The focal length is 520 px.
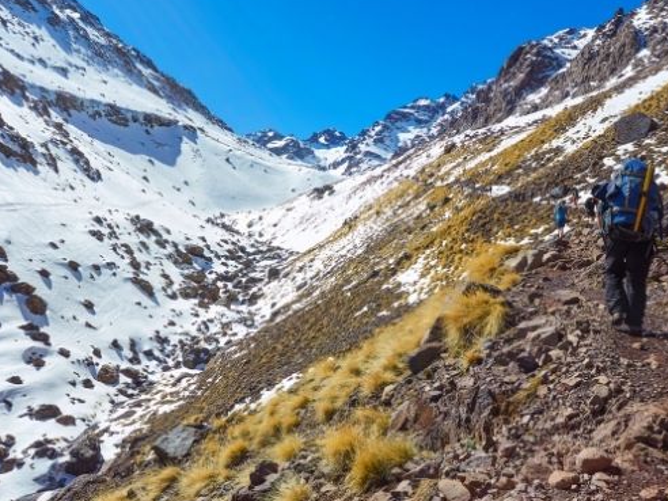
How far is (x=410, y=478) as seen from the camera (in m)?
5.50

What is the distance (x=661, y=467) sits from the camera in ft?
13.7

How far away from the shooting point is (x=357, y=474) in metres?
5.79

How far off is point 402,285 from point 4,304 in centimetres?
1990

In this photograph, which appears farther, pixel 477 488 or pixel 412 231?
pixel 412 231

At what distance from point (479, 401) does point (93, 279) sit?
2967 centimetres

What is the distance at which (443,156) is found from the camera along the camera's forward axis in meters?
48.4

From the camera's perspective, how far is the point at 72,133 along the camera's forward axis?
68.2m

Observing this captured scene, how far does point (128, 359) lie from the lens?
25.2m

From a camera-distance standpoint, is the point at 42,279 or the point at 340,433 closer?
the point at 340,433

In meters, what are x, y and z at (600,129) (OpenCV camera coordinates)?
(11.14, -5.05, 22.39)

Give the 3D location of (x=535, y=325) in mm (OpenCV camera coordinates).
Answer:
(2807, 1048, 7409)

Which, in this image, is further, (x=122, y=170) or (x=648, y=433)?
(x=122, y=170)

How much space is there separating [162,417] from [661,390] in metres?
16.4

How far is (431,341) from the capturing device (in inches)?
334

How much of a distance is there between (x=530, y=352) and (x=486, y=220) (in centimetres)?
1200

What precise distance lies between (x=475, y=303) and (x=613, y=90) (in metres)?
27.0

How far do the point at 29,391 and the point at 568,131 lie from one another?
2620 cm

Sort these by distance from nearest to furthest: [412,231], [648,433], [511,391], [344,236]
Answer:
[648,433] < [511,391] < [412,231] < [344,236]

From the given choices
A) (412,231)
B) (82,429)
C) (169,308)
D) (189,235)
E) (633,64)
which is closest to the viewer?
(82,429)

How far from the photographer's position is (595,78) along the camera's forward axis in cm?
6749

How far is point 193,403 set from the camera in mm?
17488

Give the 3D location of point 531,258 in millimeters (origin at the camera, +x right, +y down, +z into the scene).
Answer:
(4207, 181, 11344)
